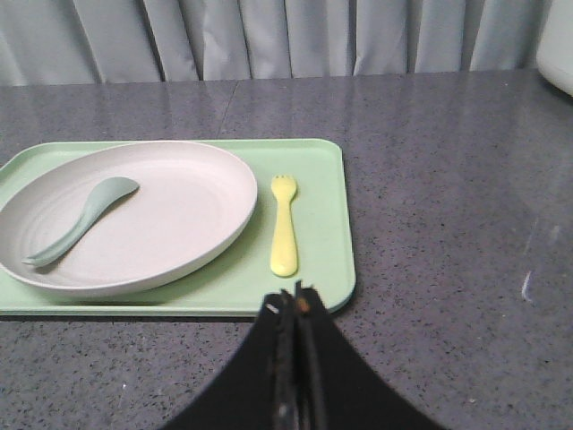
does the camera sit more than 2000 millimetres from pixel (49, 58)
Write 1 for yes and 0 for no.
0
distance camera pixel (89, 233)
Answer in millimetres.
397 millimetres
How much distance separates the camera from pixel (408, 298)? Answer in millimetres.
322 millimetres
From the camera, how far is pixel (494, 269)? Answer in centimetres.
34.3 centimetres
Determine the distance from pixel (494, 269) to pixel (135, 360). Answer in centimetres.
27.0 centimetres
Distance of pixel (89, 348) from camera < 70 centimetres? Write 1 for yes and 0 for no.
1
